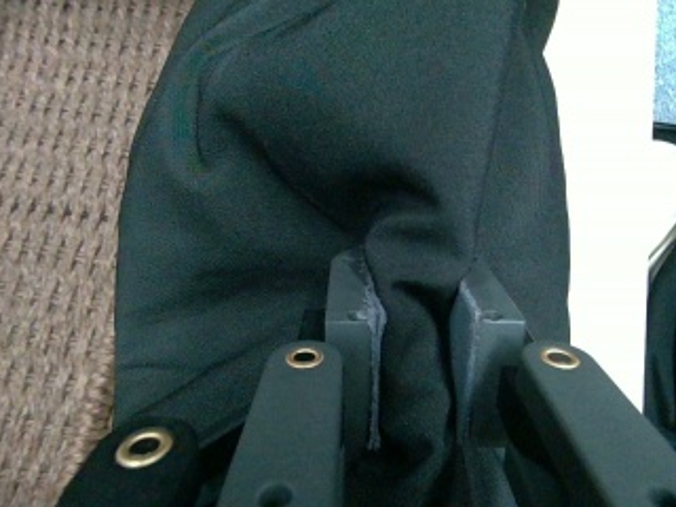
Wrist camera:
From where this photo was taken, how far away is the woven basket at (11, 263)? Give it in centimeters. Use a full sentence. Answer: The woven basket at (11, 263) is at a depth of 30.2 cm.
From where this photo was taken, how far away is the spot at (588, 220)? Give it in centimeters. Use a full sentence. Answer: The spot at (588, 220) is at a depth of 27.5 cm.
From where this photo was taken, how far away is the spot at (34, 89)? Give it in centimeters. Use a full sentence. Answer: The spot at (34, 89) is at a depth of 32.8 cm.
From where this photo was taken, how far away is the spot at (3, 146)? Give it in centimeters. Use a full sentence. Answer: The spot at (3, 146) is at a depth of 32.0 cm.
